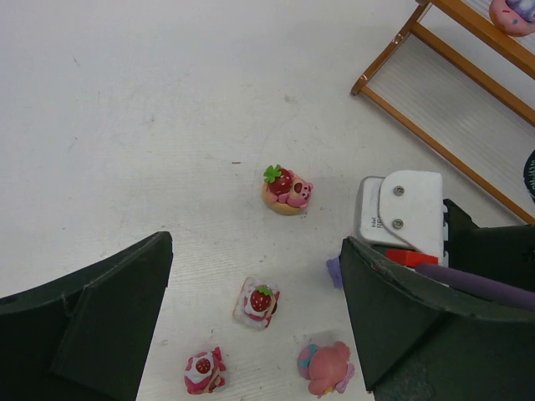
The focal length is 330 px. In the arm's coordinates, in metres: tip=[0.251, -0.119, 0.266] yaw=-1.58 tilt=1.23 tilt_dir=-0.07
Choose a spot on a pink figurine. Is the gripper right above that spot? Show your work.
Pink figurine: pixel (287, 192)
Going straight down, the gripper lands at: (224, 290)
Gap right in the image: about 0.066 m
Gap up in the image: about 0.113 m
Image right, in the arm's axes = (cos(yaw), sin(yaw)) = (cos(-1.58), sin(-1.58)) = (-0.009, -1.000)
Image up, in the arm's axes = (-sin(yaw), cos(yaw)) = (1.000, -0.009)
Move = gap right * image right + gap up * image up = 0.066 * (-0.009, -1.000) + 0.113 * (1.000, -0.009) = (0.112, -0.067) m
Goal = tip + move = (0.251, -0.119) + (0.112, -0.067) = (0.363, -0.186) m
Length of the move = sqrt(0.112^2 + (-0.067)^2) = 0.131 m
Lined up (within 0.02 m)? 0.131 >= 0.02, so no
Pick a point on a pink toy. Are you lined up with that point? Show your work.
Pink toy: pixel (323, 365)
Going straight down, the gripper lands at: (224, 290)
Gap right in the image: about 0.102 m
Gap up in the image: about -0.075 m
Image right, in the arm's axes = (cos(yaw), sin(yaw)) = (cos(-1.58), sin(-1.58)) = (-0.009, -1.000)
Image up, in the arm's axes = (-sin(yaw), cos(yaw)) = (1.000, -0.009)
Move = gap right * image right + gap up * image up = 0.102 * (-0.009, -1.000) + (-0.075) * (1.000, -0.009) = (-0.076, -0.101) m
Goal = tip + move = (0.251, -0.119) + (-0.076, -0.101) = (0.175, -0.220) m
Length of the move = sqrt((-0.076)^2 + (-0.101)^2) = 0.126 m
Lined up (within 0.02 m)? 0.126 >= 0.02, so no
